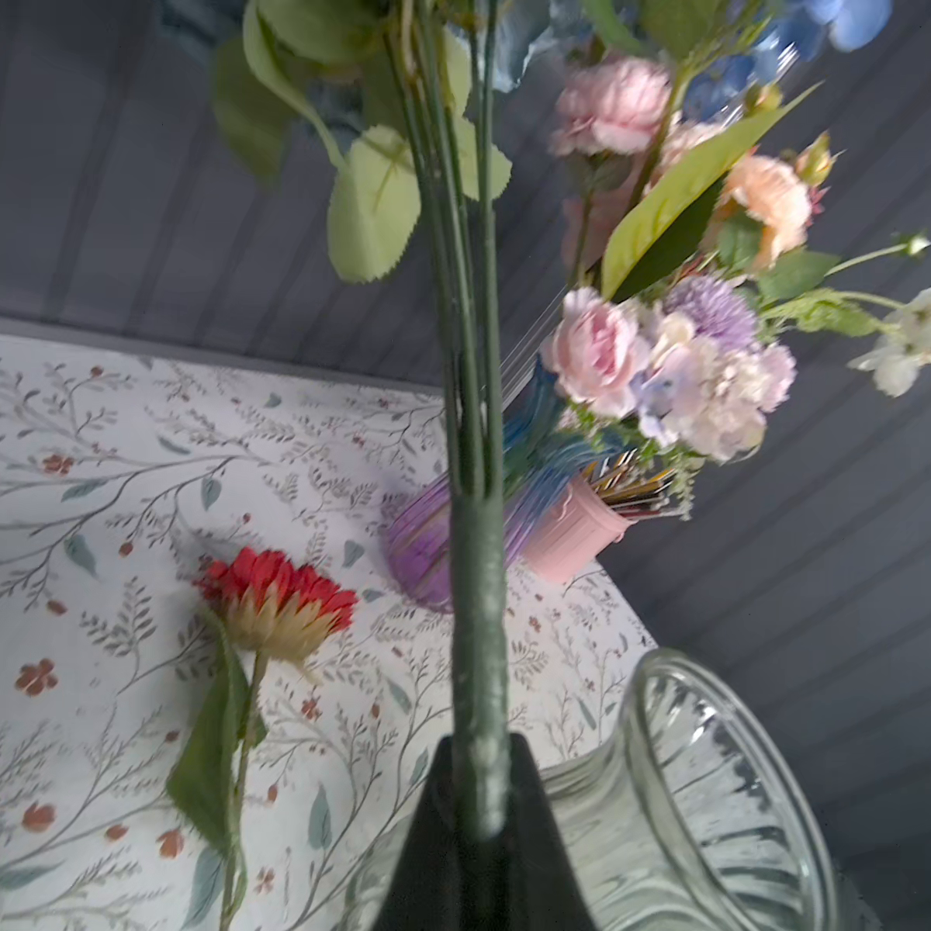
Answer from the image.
Q: Estimate the actual length of the lilac flower at pixel (703, 295).
Options: 5.7 cm | 10.5 cm
A: 5.7 cm
Q: Which sits further from the lens, the vase at pixel (661, 842) or the lilac flower at pixel (703, 295)?
Options: the lilac flower | the vase
A: the lilac flower
